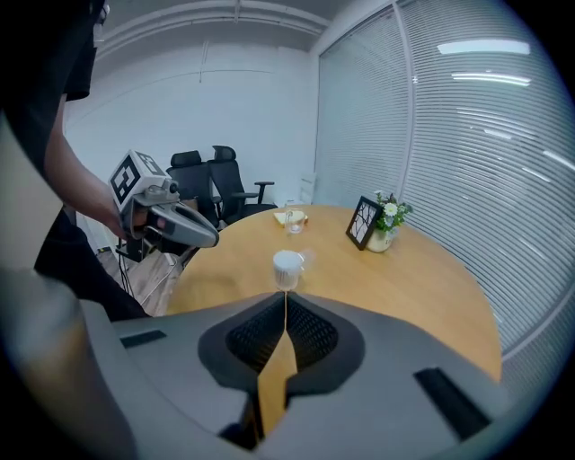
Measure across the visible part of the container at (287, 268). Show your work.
True size ≈ 5.1 cm
Edges: (274, 270), (301, 270)
Apparent size = 301 - 274 = 27 px
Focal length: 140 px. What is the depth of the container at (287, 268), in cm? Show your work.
Distance = focal length * true size / apparent size = 140 * 5.1 / 27 = 26.4 cm
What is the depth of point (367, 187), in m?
0.95
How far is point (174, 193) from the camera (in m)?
0.19
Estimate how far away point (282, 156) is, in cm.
164.6
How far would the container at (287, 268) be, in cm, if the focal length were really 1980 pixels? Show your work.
Distance = focal length * true size / apparent size = 1980 * 5.1 / 27 = 374.0 cm
